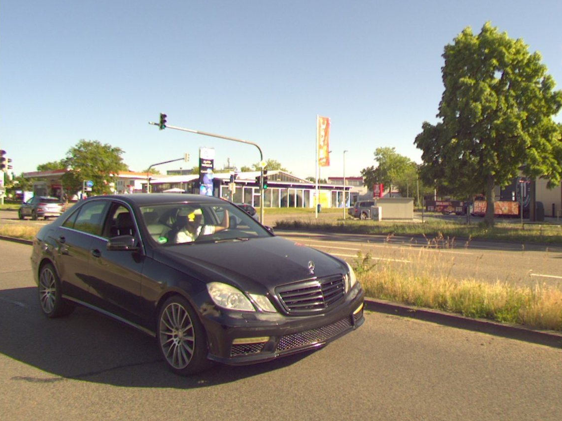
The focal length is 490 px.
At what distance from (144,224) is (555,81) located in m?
24.4

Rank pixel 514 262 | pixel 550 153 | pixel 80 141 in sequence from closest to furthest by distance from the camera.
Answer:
pixel 514 262 < pixel 550 153 < pixel 80 141

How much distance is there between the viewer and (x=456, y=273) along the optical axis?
31.7 feet

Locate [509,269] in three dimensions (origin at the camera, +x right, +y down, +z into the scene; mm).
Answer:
(4888, 1236, 10175)

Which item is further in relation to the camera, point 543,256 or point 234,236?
point 543,256

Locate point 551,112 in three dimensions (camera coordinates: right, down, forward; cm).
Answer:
(1427, -505, 2458)

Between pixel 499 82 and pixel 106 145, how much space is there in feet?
173

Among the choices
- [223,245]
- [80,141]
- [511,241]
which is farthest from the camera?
[80,141]

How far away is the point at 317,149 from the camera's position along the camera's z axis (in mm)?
43941

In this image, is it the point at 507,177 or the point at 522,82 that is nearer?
the point at 522,82

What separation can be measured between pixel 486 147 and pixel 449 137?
84.2 inches

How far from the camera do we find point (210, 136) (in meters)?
29.7

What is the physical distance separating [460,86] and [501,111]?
343cm

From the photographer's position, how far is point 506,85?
25.5m

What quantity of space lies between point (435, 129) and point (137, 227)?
2435cm

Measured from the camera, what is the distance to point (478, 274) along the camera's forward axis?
939 cm

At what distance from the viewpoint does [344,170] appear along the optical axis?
4470cm

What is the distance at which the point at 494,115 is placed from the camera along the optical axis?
966 inches

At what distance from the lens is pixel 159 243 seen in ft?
17.8

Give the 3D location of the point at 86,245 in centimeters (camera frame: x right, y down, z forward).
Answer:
(-201, 34, 542)

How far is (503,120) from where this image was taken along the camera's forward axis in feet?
77.7

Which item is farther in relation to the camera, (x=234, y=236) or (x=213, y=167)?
(x=213, y=167)

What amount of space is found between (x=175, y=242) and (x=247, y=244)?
2.72 ft
